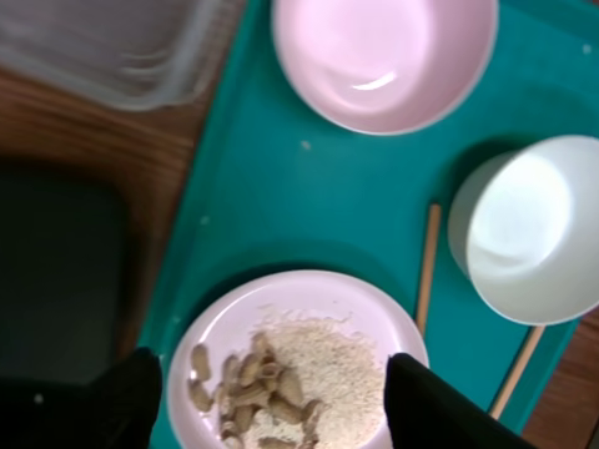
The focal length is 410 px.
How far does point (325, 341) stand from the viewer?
293 mm

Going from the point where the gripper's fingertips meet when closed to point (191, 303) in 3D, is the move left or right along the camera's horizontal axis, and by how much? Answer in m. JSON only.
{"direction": "left", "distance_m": 0.069}

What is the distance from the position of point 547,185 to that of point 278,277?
20.0cm

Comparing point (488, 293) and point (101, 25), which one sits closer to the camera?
point (101, 25)

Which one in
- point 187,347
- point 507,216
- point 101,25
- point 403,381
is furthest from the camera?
point 507,216

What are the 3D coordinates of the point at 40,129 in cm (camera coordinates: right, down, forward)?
(-16.4, -6.0, 24.5)

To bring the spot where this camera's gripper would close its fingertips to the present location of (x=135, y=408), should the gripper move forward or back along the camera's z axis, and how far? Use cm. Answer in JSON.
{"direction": "back", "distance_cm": 1.7}

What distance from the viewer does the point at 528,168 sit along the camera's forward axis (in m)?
0.291

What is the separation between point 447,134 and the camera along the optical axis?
0.280 metres

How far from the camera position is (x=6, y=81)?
23.6cm

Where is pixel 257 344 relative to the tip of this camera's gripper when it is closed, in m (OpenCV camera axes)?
(-0.023, 0.052, 0.192)

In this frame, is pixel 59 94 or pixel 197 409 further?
pixel 197 409

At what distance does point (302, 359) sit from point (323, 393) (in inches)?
1.16

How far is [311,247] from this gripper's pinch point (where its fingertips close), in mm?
190

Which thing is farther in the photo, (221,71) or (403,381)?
(221,71)

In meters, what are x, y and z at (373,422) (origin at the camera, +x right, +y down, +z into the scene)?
(0.057, 0.152, 0.314)

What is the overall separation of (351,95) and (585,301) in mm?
201

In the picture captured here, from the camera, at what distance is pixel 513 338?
324 mm

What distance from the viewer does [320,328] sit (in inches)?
11.47

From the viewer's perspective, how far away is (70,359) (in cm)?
27.6

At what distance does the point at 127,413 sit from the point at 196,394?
9.27 inches

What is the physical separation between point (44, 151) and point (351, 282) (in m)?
0.218

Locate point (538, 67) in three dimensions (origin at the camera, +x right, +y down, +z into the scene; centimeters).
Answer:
(16.0, -10.5, 28.0)

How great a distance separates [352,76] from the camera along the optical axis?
0.257 metres

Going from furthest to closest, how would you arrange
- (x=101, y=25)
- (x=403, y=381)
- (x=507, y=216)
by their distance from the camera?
(x=507, y=216), (x=101, y=25), (x=403, y=381)

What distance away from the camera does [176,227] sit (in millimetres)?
257
